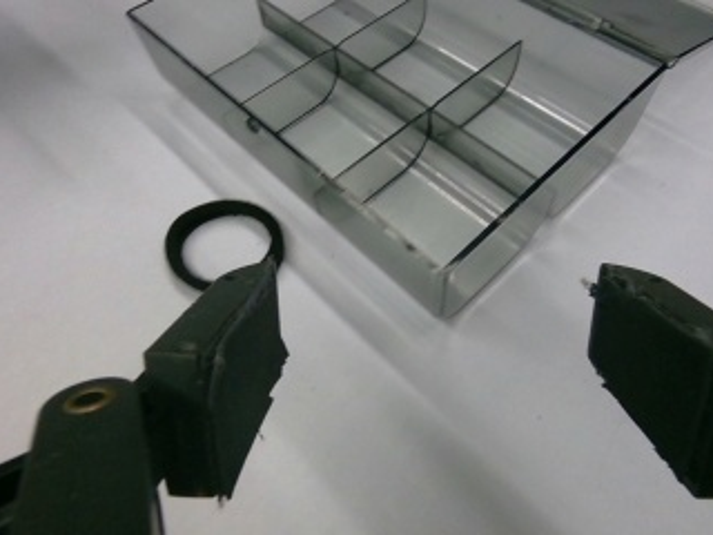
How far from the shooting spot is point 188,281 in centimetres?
19.0

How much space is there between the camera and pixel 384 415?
16.1cm

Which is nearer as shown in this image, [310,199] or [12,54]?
[310,199]

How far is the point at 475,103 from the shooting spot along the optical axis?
0.21 metres

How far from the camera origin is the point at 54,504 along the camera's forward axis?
0.166 ft

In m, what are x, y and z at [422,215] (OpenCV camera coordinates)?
(0.027, -0.022, 0.198)

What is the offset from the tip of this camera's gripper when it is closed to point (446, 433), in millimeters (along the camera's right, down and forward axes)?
(12, 46, 45)

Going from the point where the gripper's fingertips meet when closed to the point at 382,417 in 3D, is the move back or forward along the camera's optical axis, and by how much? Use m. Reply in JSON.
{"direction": "forward", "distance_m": 0.049}

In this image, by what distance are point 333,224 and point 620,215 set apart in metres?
0.12

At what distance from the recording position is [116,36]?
0.28 meters

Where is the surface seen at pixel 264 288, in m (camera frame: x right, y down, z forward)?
(-0.017, 0.004, 0.090)

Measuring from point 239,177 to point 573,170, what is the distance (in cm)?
14.0

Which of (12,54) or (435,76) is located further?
(12,54)

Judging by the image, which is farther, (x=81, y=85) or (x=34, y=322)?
(x=81, y=85)

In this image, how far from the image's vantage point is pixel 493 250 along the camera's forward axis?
15.6 cm

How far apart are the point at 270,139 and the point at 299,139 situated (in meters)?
0.06

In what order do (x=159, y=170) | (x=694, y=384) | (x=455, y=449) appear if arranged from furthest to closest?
(x=159, y=170) → (x=455, y=449) → (x=694, y=384)

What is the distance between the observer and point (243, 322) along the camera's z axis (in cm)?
8.0

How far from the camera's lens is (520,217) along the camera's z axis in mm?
154

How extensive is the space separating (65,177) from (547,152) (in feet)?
0.71

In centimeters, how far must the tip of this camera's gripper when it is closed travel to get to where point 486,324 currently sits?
6.9

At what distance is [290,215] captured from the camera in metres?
0.21

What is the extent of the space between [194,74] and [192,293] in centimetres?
8.4

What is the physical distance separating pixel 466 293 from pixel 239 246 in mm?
94

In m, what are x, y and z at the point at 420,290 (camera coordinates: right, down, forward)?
(0.022, 0.008, 0.165)

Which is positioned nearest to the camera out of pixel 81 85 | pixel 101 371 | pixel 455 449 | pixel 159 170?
pixel 455 449

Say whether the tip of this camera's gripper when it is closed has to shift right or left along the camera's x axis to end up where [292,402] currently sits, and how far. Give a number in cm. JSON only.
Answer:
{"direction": "left", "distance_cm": 3.9}
